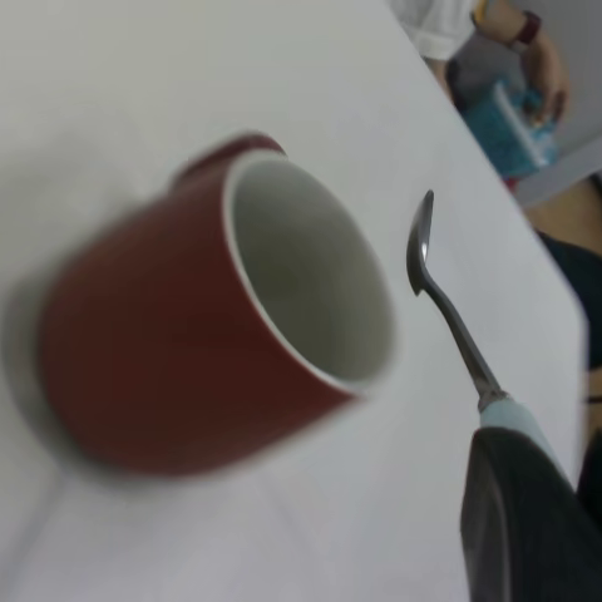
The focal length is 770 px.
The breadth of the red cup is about 0.074 m.
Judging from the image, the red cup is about 0.110 m long.
